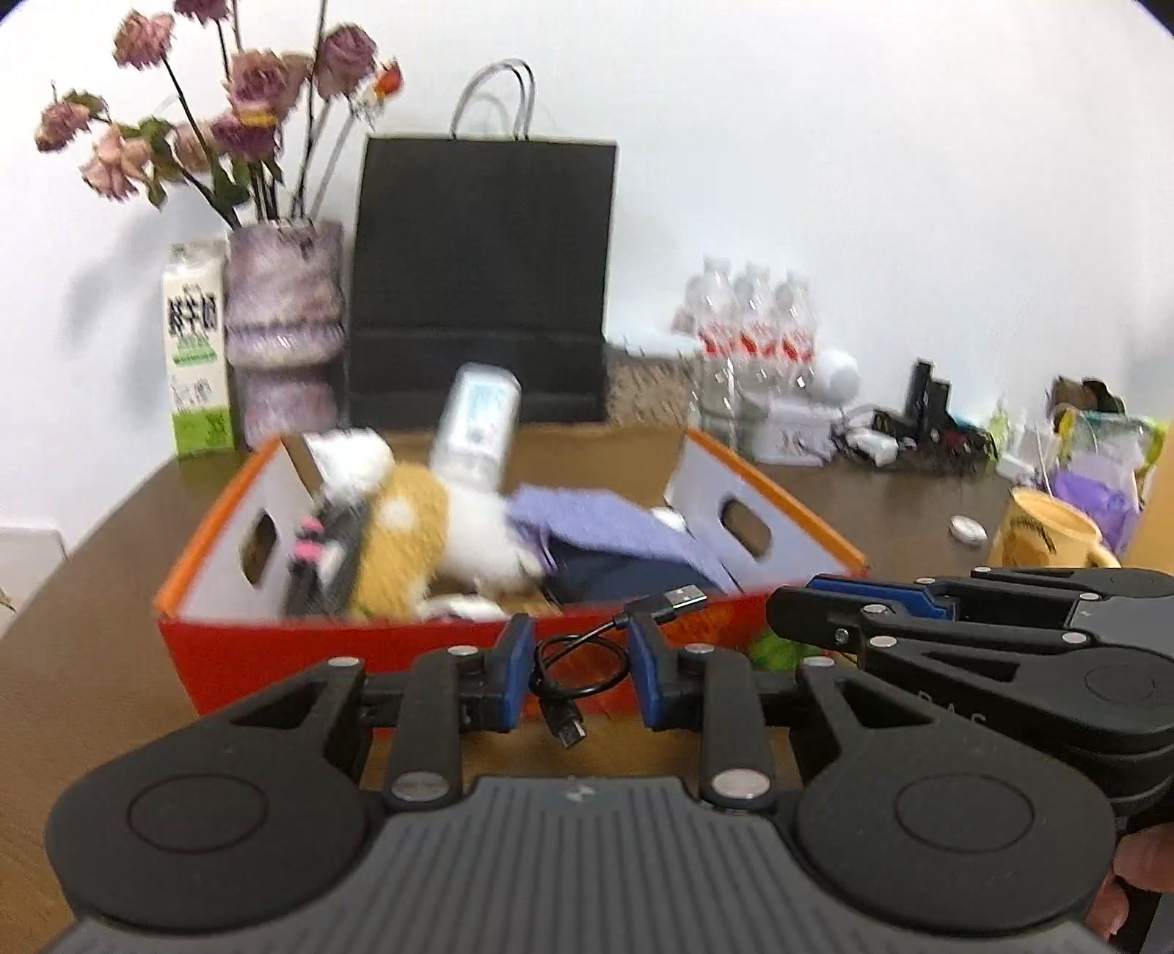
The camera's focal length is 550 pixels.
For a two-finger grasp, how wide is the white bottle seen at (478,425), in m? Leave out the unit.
0.047
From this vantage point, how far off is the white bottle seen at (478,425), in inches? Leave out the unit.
12.9
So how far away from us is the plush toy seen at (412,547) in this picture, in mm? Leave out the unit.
273
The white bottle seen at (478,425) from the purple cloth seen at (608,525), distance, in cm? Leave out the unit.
9.9
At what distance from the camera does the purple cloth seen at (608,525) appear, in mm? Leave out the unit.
321
